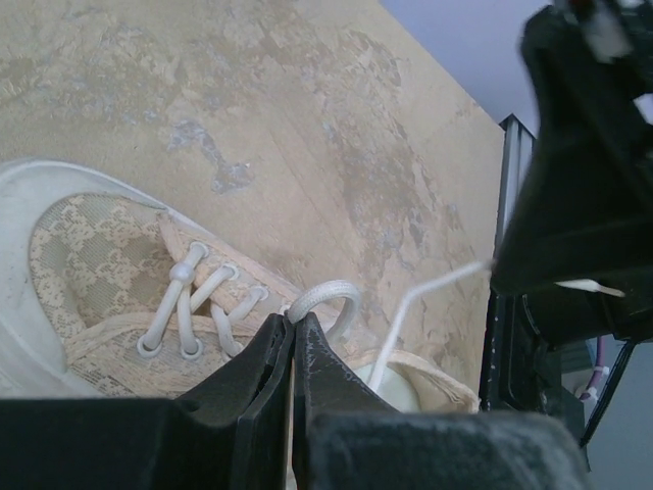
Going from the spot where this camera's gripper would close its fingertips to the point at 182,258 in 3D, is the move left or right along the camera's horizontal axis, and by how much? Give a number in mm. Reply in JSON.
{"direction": "left", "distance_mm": 49}

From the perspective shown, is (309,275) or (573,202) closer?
(573,202)

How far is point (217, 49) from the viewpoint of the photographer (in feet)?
1.05

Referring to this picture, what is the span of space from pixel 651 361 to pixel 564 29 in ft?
1.84

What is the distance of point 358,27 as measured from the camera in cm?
45.6

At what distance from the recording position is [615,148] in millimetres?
146

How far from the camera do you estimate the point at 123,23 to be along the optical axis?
278 mm

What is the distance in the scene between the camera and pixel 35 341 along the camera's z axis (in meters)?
0.14

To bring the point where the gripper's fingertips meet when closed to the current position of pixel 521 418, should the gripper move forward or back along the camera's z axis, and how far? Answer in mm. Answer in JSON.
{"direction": "back", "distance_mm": 114}

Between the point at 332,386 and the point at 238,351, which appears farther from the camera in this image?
the point at 238,351

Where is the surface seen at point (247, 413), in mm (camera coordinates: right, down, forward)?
(-12, 26, 66)

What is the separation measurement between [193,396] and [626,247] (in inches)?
6.84

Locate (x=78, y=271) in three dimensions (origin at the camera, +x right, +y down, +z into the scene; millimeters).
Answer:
(-96, 10, 167)

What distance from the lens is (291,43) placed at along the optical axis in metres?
0.38

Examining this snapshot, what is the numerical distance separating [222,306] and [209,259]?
0.02m

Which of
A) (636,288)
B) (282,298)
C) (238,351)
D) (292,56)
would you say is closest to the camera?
(238,351)

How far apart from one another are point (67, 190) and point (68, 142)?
7.8 cm

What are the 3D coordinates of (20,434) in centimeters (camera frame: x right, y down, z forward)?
(-2.2, 1.4, 3.1)

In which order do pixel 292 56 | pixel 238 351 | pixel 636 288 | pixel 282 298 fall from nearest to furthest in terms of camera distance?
pixel 238 351 → pixel 282 298 → pixel 636 288 → pixel 292 56

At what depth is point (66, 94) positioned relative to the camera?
0.23m

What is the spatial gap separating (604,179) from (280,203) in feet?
0.62

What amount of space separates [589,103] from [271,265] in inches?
7.31

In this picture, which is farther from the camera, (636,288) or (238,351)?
(636,288)

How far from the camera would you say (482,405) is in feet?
1.11

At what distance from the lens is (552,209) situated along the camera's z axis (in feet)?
0.59

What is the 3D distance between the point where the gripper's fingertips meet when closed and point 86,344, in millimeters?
74

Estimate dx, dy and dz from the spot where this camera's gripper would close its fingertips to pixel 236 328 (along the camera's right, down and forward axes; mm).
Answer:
(-25, 7, 26)
